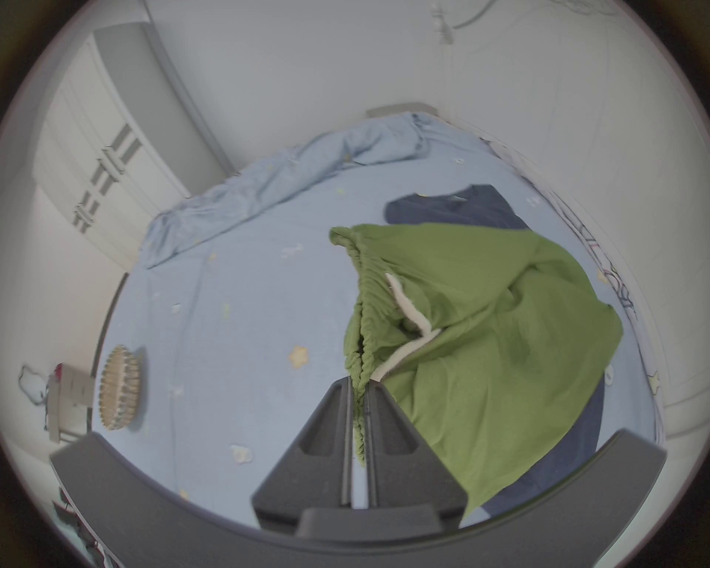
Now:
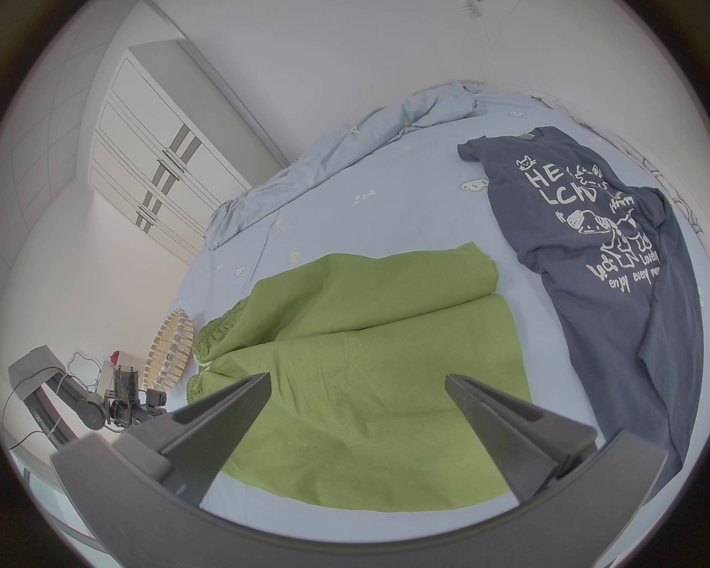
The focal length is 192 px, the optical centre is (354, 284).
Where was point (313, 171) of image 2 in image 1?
[248, 202]
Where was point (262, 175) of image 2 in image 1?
[202, 179]
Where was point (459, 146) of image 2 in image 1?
[387, 205]
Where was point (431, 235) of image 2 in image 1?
[342, 313]
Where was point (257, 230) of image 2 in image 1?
[192, 260]
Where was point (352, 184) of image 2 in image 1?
[283, 229]
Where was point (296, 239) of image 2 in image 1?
[227, 287]
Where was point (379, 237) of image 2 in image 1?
[299, 307]
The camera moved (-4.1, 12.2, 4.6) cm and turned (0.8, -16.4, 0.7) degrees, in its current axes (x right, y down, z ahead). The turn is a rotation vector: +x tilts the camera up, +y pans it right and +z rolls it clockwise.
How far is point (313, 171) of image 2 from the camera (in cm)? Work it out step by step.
Match in image 1: (248, 202)
Lens distortion: too large to triangulate
Estimated depth ≈ 57.8 cm
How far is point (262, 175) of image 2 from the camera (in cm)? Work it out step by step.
Match in image 1: (202, 179)
Lens distortion: too large to triangulate
Estimated depth ≈ 121.4 cm
